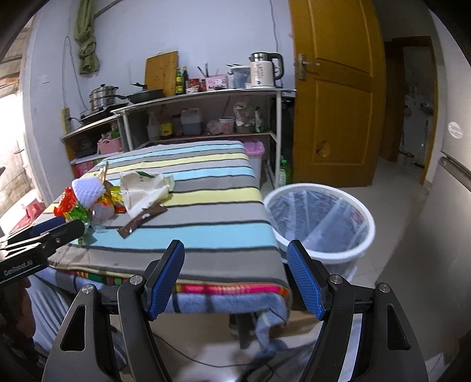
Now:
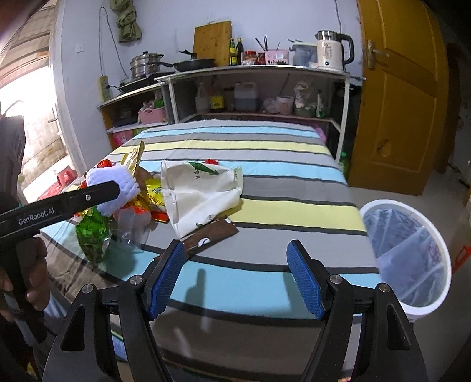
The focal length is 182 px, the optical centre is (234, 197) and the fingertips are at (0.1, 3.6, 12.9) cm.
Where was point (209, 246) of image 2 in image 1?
[150, 219]
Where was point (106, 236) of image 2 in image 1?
[86, 221]
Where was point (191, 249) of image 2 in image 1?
[138, 221]
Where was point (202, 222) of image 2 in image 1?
[145, 207]
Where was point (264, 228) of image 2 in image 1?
[184, 206]
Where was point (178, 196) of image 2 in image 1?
[131, 193]
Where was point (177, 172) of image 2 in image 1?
[129, 178]
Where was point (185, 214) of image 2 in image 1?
[135, 204]
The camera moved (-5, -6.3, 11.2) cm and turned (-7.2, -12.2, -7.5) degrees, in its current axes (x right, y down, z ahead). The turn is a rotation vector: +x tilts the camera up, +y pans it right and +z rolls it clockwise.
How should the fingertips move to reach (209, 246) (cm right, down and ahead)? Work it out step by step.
In image 1: (150, 219)
Lens distortion: small
With the camera's turn undone = (150, 219) rotated by (7.2, 12.2, 7.5) degrees = (193, 187)
Disparity in y = 187 − 246 = -59 px
Pixels from centre = 187 − 197 = -10 px
Depth = (focal length × move down − pixels from centre × move ahead) / disparity = (182 × (-6.3) − (-10) × 11.2) / (-59) = (-1146.6 − (-112)) / (-59) = -1034.6 / (-59) = 17.5 cm
Right of the camera = (x − centre x) × depth / focal length = (209 − 234) × 17.5 / 182 = -2.4 cm
Down from the camera = (y − centre y) × depth / focal length = (246 − 197) × 17.5 / 182 = 4.7 cm
From the fingertips = (right, down, depth) − fingertips = (-2.4, 4.7, 17.5) − (0.1, 3.6, 12.9) = (-2.5, 1.1, 4.6) cm
Is that point where the fingertips would close? no
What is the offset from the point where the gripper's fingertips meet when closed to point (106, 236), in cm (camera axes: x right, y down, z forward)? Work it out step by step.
In image 1: (86, 221)
Lens distortion: too large to triangulate
Estimated depth ≈ 15.8 cm
Right of the camera ≈ -13.9 cm
Down from the camera ≈ 4.2 cm
From the fingertips = (right, down, depth) − fingertips = (-13.9, 4.2, 15.8) − (0.1, 3.6, 12.9) = (-14.0, 0.6, 2.9) cm
Is that point where the fingertips would close? no
